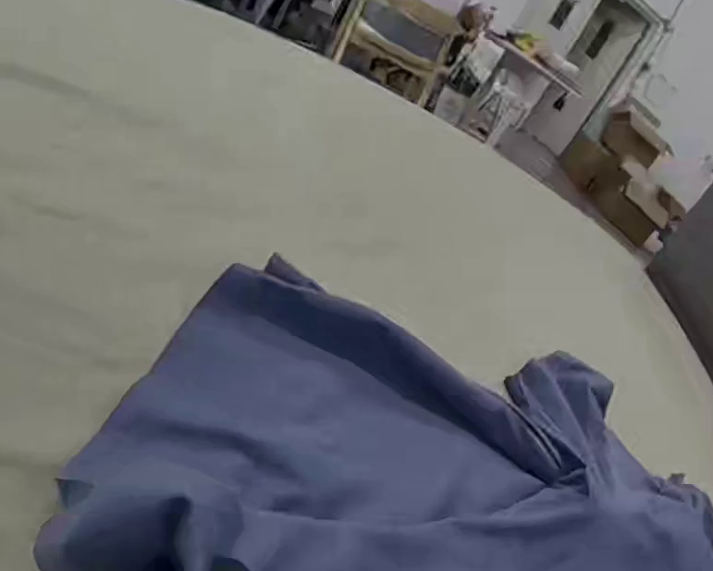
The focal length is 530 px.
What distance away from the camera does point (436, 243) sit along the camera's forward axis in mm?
635

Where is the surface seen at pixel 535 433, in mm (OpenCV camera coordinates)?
(150, 114, 409)

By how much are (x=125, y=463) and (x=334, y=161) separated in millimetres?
511

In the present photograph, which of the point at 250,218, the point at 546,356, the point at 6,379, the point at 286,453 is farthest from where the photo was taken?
the point at 546,356

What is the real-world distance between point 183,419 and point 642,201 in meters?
5.625

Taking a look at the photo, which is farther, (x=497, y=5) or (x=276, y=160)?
(x=497, y=5)

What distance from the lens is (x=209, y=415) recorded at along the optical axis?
265mm

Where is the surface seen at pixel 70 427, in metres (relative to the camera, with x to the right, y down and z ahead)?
(-0.140, 0.070, 0.227)

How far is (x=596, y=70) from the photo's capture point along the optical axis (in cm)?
583.7

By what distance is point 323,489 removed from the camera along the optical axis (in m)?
0.275

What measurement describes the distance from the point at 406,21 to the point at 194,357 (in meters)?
2.703

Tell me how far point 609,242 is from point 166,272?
4.163 feet

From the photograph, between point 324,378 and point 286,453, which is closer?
point 286,453

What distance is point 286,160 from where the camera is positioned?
59.3 centimetres

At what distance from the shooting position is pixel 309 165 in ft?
2.019

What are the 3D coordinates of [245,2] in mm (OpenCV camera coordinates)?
(-573, -1752, 2920)

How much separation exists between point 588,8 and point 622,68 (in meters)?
0.832

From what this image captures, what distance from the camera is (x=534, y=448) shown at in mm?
398

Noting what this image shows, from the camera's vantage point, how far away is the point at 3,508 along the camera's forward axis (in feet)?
0.584

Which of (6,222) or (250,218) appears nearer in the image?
(6,222)

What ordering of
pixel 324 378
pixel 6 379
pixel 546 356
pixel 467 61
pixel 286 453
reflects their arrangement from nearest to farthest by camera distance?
pixel 6 379 → pixel 286 453 → pixel 324 378 → pixel 546 356 → pixel 467 61

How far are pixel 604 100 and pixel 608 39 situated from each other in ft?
2.435

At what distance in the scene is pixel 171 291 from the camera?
33.7 cm
